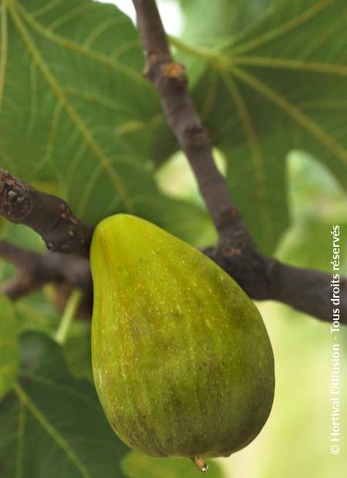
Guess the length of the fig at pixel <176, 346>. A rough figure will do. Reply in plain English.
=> Around 7 centimeters long.
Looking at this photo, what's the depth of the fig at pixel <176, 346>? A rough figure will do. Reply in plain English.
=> Its depth is about 29 centimeters.
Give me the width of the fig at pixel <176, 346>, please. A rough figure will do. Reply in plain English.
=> Looks like 5 centimeters.
